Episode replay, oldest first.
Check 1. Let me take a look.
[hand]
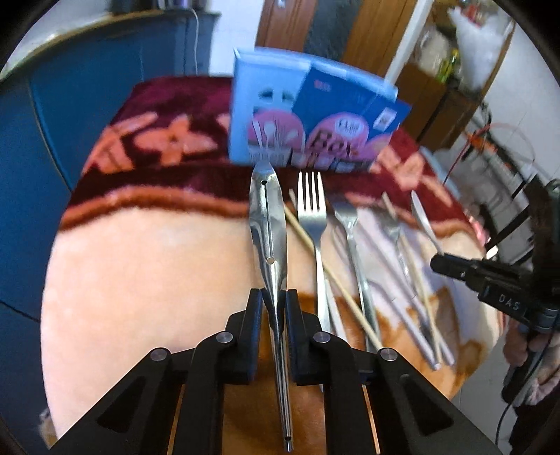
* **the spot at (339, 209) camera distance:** 0.178 m
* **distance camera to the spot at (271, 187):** 0.148 m
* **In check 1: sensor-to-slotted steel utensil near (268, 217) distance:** 0.138 m
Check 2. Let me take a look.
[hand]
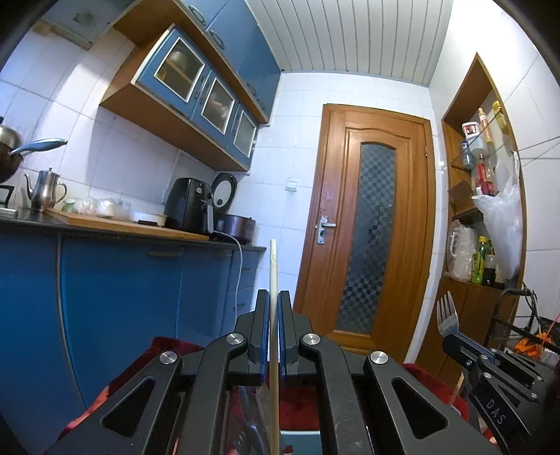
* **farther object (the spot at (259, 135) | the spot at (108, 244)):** the spot at (259, 135)
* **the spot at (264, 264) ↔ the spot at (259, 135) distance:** 0.986 m
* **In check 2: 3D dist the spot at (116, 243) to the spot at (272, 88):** 1.610 m
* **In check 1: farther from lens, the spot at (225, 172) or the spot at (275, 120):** the spot at (225, 172)
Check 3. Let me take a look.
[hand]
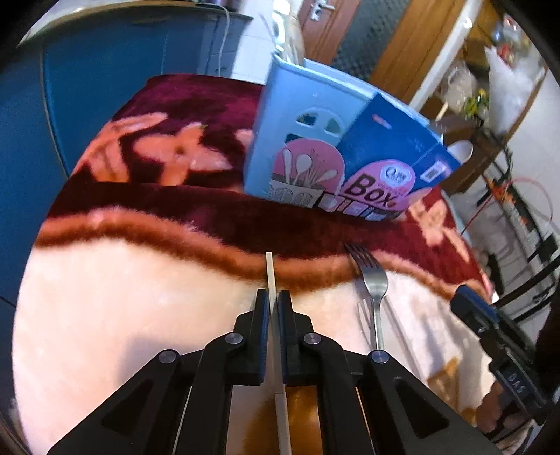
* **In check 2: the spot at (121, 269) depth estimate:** 0.481 m
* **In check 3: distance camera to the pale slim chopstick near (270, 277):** 0.130 m
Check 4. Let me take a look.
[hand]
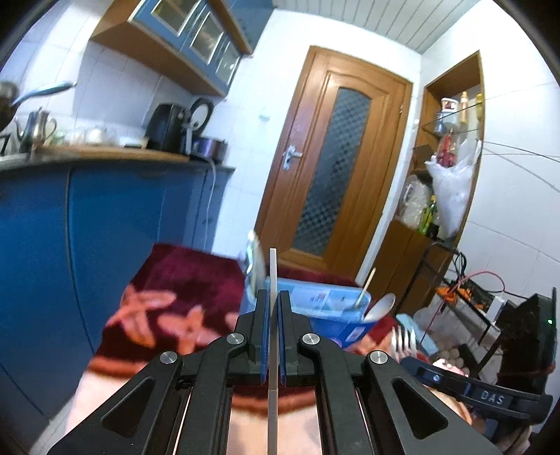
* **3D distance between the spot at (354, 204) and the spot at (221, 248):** 1.060 m
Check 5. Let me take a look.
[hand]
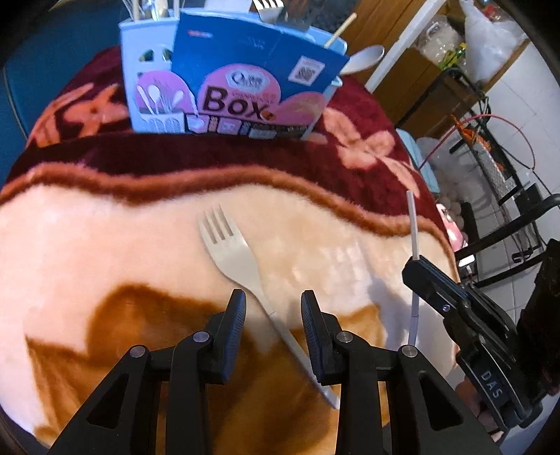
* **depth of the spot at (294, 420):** 0.107 m
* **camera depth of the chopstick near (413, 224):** 0.125 m
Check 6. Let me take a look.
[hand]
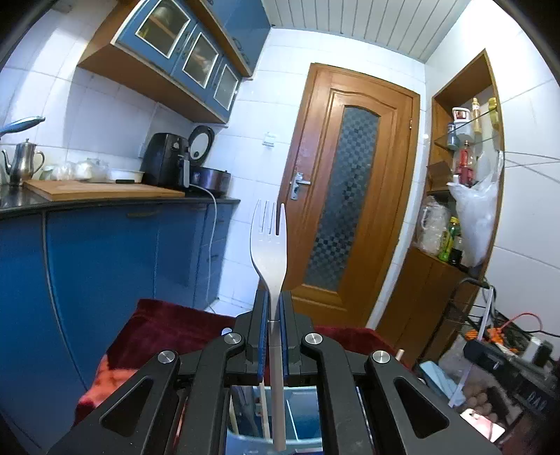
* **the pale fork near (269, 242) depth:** 0.139 m
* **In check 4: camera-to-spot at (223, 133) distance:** 1.429 m
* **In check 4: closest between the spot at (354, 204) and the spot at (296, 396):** the spot at (296, 396)
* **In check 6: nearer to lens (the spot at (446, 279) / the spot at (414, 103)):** the spot at (446, 279)
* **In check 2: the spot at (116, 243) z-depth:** 0.455 m
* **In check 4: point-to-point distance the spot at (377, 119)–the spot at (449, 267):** 1.162 m
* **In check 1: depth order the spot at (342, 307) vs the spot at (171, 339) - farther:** the spot at (342, 307)
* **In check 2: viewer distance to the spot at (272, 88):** 1.425 m
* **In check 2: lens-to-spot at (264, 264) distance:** 1.462 m
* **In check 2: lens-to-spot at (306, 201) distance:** 1.412 m
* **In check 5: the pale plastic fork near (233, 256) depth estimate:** 0.136 m
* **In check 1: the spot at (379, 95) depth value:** 0.142 m
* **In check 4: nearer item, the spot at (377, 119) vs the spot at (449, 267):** the spot at (449, 267)
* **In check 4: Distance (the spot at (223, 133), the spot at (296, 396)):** 1.612 m
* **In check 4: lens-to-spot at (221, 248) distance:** 1.678 m
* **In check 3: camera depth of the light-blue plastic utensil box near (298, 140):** 0.130 m
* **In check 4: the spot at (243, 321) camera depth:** 0.095 m
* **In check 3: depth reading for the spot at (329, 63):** 0.949 m
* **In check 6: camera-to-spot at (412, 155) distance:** 1.191 m
